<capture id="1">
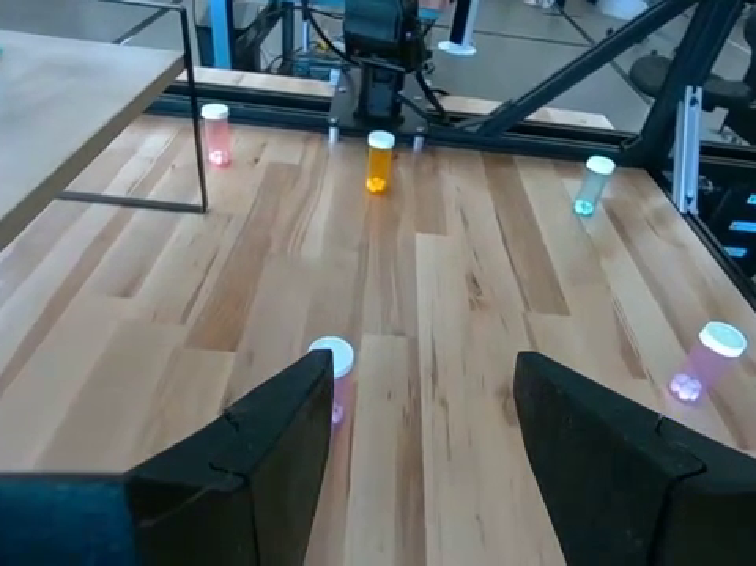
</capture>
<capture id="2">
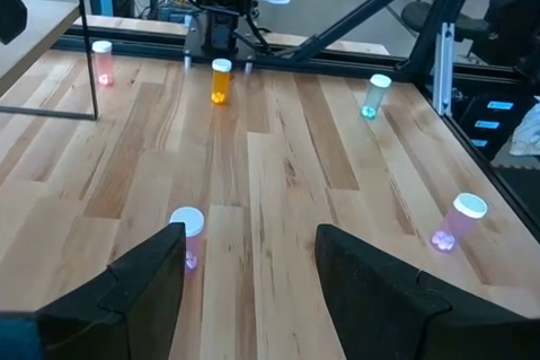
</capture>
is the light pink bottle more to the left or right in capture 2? Right
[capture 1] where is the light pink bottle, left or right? Right
